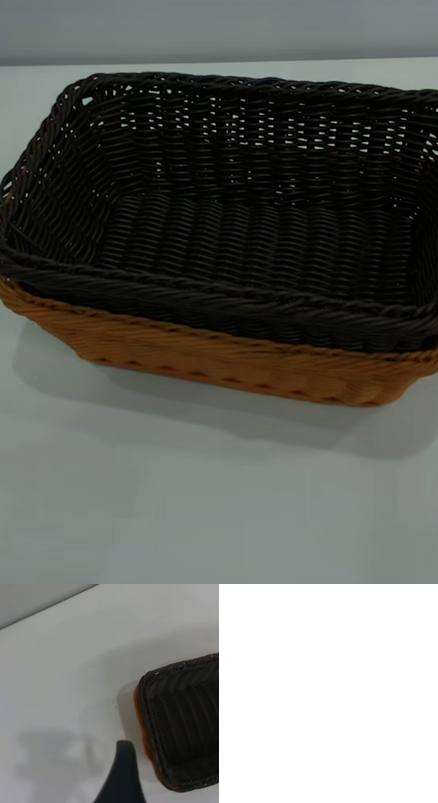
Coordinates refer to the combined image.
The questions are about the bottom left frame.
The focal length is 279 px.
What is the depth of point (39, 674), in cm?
58.5
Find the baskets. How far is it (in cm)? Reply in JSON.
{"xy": [195, 726], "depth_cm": 53.3}
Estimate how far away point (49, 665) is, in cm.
59.1
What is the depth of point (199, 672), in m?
0.488
